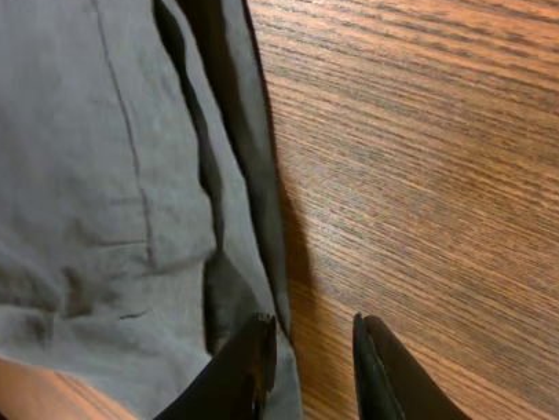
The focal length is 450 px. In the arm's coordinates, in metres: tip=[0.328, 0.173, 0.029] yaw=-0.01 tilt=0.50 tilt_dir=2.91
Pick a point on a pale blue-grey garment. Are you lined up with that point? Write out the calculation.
Pale blue-grey garment: pixel (75, 185)
Spot straight below the gripper: (381, 250)
Gap right in the image ≈ -0.140 m
Gap up in the image ≈ -0.004 m
Image right, in the arm's axes = (cos(yaw), sin(yaw)) = (cos(-0.01), sin(-0.01)) = (1.000, -0.010)
Image up, in the arm's axes = (-sin(yaw), cos(yaw)) = (0.010, 1.000)
Move = gap right * image right + gap up * image up = -0.140 * (1.000, -0.010) + (-0.004) * (0.010, 1.000) = (-0.140, -0.003) m
Target = tip + move = (0.328, 0.173) + (-0.140, -0.003) = (0.188, 0.170) m
Length of the move = sqrt((-0.140)^2 + (-0.003)^2) = 0.140 m
Lined up (within 0.02 m)? 0.140 >= 0.02, so no
